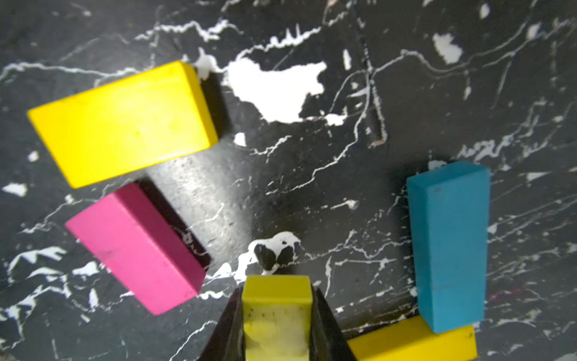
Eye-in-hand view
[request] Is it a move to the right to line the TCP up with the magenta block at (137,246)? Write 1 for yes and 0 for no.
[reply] 0
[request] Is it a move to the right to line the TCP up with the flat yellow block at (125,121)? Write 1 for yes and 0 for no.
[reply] 0
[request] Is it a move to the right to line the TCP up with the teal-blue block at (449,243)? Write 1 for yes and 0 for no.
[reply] 1
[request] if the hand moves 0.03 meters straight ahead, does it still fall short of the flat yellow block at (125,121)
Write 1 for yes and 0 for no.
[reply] 0
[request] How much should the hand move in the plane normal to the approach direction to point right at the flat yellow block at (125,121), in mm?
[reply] Go 59 millimeters to the left and 73 millimeters up.
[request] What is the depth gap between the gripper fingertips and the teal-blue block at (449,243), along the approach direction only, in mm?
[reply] About 14 millimeters along the axis.
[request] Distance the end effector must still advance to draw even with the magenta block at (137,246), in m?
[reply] Roughly 0.008 meters ahead of the tips.
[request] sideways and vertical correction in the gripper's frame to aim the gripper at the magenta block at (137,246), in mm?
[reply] The sideways and vertical offset from the gripper's axis to the magenta block at (137,246) is 67 millimeters to the left and 21 millimeters up.
